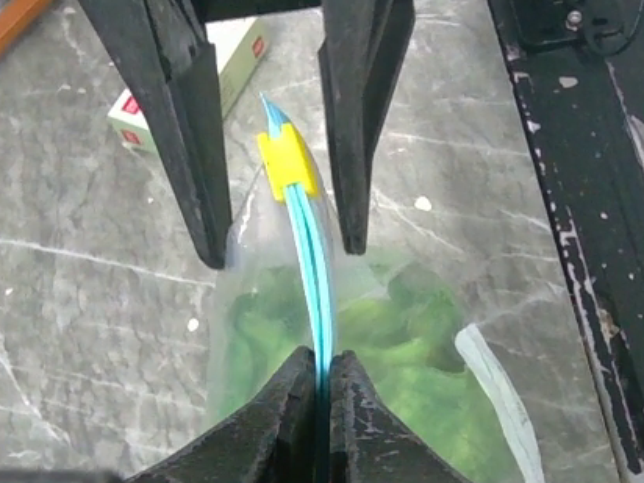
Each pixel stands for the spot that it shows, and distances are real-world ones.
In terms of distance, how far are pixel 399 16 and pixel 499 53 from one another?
0.963ft

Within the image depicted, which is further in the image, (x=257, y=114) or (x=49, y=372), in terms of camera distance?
(x=257, y=114)

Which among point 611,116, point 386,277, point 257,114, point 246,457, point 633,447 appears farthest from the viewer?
point 257,114

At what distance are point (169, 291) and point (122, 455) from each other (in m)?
0.10

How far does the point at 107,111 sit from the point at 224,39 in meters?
0.10

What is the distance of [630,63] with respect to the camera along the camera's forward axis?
17.19 inches

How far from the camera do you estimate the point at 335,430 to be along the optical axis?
0.10 m

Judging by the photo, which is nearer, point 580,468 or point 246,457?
point 246,457

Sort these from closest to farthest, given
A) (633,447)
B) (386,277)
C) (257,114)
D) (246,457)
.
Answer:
(246,457), (633,447), (386,277), (257,114)

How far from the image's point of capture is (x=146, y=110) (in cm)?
15.6

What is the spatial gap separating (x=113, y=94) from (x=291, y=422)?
451 mm

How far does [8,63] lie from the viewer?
1.769 feet

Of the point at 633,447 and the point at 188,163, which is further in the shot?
the point at 633,447

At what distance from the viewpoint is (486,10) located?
0.48 metres

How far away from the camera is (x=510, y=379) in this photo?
0.36 metres

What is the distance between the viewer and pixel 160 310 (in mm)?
420

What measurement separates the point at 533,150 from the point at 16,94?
38.0 cm

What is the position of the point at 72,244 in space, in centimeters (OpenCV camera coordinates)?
(-16.4, 0.3, 45.4)

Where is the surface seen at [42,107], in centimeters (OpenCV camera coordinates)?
(-20.5, -9.8, 51.3)

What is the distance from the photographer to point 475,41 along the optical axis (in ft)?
1.55

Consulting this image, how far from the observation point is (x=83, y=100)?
20.04 inches

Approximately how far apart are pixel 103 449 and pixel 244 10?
0.28 m

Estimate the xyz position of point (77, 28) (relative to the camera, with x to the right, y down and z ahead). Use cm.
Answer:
(-19.0, -16.4, 54.3)
